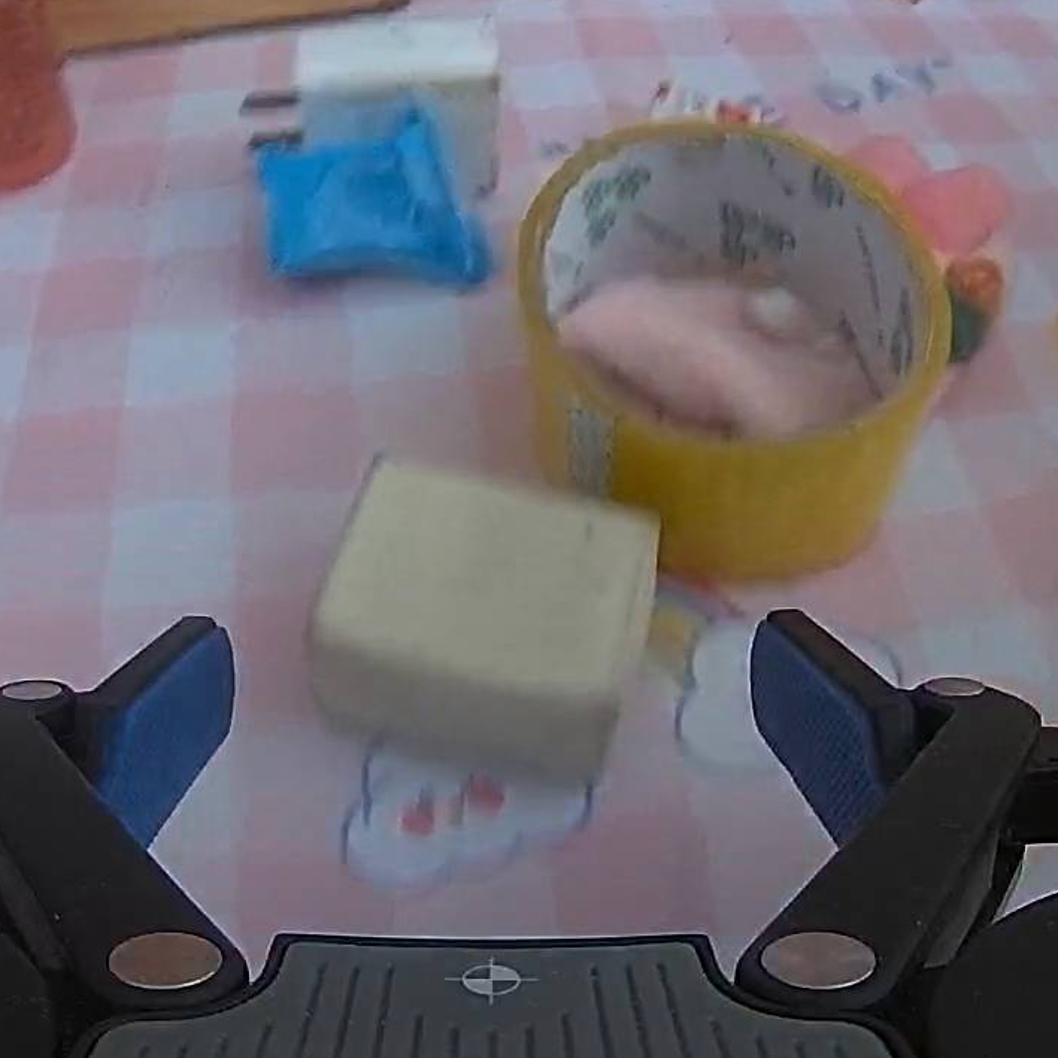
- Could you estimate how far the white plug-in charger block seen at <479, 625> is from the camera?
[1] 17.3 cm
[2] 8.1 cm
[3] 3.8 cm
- [1] 17.3 cm
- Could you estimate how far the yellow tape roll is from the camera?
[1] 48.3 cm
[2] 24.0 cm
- [2] 24.0 cm
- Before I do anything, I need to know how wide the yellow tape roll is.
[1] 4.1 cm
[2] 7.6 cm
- [2] 7.6 cm
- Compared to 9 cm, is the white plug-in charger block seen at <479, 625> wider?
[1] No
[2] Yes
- [1] No
